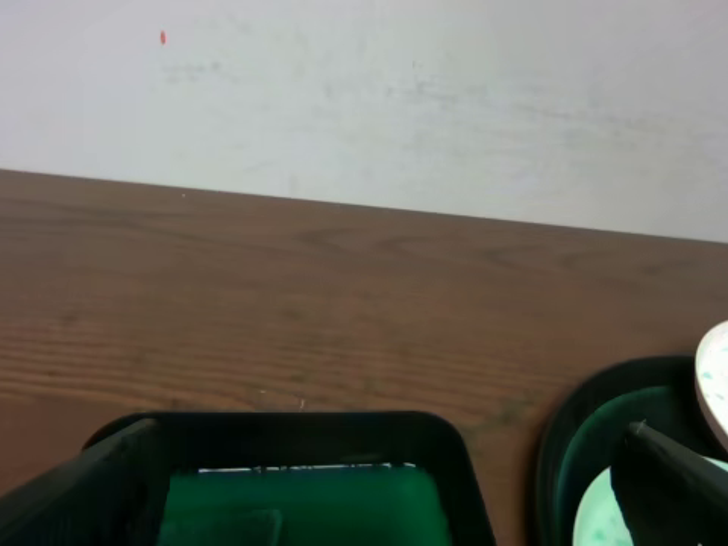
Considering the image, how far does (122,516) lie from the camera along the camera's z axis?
0.083m

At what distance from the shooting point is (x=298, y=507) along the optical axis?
262mm

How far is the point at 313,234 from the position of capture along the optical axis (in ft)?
1.741

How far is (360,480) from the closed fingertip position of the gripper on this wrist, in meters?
0.202

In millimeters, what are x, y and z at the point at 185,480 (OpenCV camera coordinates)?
(-96, 111, 269)

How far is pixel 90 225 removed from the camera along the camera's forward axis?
0.496m

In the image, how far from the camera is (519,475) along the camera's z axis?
11.57 inches

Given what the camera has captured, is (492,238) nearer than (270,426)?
No

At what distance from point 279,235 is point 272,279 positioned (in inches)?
3.34

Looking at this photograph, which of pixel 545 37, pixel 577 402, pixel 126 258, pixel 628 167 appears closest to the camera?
pixel 577 402

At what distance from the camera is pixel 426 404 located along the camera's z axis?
335mm

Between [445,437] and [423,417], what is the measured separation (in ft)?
0.053

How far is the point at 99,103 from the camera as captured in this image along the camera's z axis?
54.0 cm

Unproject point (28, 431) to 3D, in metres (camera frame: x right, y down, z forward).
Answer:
(-0.192, 0.091, 0.290)

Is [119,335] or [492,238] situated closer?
[119,335]

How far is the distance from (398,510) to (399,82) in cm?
43.0

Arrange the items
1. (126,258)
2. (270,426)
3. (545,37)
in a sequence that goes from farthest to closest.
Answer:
(545,37) > (126,258) > (270,426)

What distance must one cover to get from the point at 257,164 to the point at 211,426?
376 millimetres

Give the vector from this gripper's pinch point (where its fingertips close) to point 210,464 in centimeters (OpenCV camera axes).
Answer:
(-8.9, 7.2, 18.1)

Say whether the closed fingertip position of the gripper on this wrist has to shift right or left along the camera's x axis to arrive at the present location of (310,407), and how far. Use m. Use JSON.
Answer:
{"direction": "left", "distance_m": 0.039}

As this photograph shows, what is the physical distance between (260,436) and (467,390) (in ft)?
0.502

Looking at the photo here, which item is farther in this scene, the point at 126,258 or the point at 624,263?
the point at 624,263

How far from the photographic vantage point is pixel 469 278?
0.487 meters

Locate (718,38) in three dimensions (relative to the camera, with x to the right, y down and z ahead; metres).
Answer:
(0.390, -0.258, 0.515)

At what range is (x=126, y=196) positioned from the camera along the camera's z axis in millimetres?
562

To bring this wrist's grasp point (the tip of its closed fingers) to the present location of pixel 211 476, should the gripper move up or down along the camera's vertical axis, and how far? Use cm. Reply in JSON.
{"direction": "down", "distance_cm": 7.7}

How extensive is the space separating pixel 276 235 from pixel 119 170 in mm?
215
